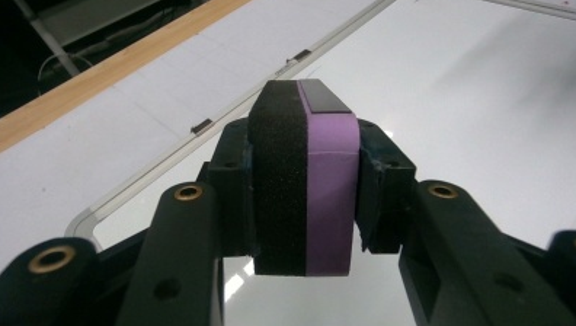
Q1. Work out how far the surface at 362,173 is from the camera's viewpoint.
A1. ~9.2 cm.

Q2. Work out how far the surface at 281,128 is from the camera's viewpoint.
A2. ~9.2 cm.

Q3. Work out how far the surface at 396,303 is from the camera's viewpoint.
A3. ~16.9 cm.

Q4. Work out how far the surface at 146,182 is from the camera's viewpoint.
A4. ~23.8 cm.

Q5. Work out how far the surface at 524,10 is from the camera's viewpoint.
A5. ~32.4 cm.

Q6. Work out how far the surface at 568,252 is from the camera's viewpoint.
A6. ~6.2 cm.

